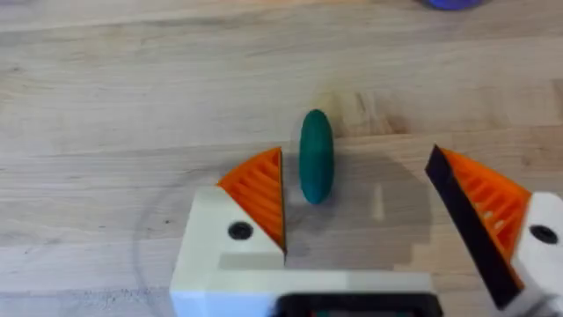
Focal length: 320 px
How far does the spot at (x=322, y=106) lie from the point of view of this shot?
A. 32.0 cm
B. 15.2 cm
A
How far does the spot at (x=420, y=104) lie from the point of view of this shot?
A. 31.8 cm
B. 57.7 cm
A
How far does the spot at (x=93, y=74) lie from the point of view of this shot?
A. 61.2 cm
B. 17.4 cm
C. 32.6 cm
C
How far does the spot at (x=89, y=239) lie from the point of view of this shot?
A. 20.4 cm
B. 34.0 cm
B
How far does the spot at (x=66, y=14) lie from the point of view of this shot?
A. 31.9 cm
B. 22.8 cm
A
